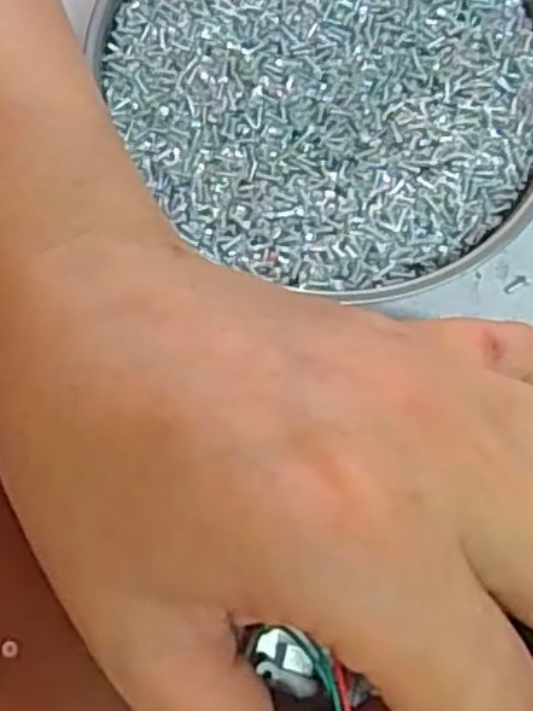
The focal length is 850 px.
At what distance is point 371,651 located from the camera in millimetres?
140

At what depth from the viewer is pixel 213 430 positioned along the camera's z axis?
0.474 feet

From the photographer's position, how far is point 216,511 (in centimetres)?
14.0

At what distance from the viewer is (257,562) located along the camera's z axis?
13.8cm

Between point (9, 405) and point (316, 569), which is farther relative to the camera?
point (9, 405)

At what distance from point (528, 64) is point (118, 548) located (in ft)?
0.597

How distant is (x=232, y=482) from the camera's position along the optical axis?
0.140 m

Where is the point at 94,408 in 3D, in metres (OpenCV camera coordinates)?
(-0.030, 0.009, 0.151)

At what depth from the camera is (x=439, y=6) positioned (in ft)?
0.818

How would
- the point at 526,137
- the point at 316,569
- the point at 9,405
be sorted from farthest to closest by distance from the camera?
the point at 526,137, the point at 9,405, the point at 316,569

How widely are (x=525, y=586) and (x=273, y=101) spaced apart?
151mm

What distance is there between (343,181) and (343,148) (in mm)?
11

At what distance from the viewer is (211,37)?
241mm

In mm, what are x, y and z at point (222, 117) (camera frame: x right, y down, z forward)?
(-13, -70, 243)

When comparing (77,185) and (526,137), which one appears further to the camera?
(526,137)

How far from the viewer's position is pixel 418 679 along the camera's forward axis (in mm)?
141

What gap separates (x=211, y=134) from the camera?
0.242 m

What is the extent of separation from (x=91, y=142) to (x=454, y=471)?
100mm

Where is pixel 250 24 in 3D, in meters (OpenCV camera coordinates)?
(-0.004, -0.098, 0.242)

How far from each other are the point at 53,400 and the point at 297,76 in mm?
138

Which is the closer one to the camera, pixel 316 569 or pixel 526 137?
pixel 316 569

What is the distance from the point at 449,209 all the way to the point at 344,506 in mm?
126

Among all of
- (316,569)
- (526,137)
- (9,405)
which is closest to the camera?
(316,569)
